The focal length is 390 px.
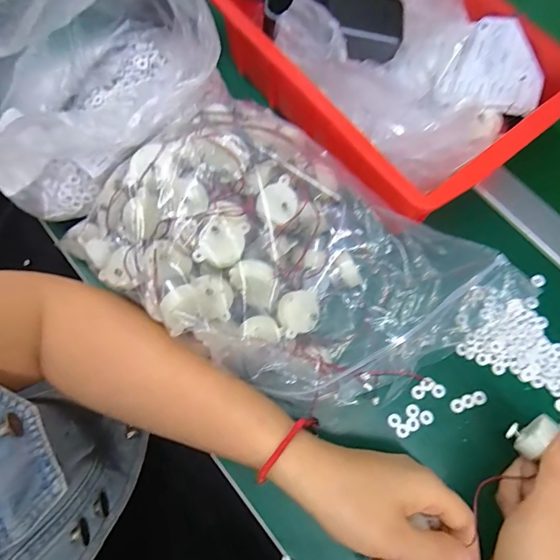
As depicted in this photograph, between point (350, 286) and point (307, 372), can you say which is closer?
point (307, 372)

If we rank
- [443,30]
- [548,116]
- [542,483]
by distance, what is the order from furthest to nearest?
[443,30]
[548,116]
[542,483]

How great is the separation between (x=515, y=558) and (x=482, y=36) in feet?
1.344

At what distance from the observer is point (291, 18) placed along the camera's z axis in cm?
32.1

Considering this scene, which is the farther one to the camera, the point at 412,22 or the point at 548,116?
the point at 412,22

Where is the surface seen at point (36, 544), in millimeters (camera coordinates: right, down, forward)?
(-141, 152, 238)

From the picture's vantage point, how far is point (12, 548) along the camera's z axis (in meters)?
0.228

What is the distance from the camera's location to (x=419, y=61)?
35.2cm

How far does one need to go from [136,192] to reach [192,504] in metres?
0.555

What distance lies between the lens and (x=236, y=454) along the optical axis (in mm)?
263

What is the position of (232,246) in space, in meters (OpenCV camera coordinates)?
(-0.034, -0.024, 0.277)

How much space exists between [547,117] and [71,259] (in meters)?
0.427

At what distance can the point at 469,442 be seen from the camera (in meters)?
0.325

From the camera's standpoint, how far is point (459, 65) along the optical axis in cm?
36.1

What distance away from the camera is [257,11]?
367 mm

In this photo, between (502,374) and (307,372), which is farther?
(502,374)

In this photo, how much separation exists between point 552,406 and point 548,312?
8.2 centimetres

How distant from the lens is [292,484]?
0.252m

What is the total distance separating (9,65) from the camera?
0.322 m

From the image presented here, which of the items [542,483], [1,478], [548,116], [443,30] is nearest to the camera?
[1,478]

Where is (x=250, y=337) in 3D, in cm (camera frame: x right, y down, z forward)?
(-2.1, 4.3, 29.7)

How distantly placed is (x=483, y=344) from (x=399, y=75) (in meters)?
0.253

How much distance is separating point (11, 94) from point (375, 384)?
382 millimetres
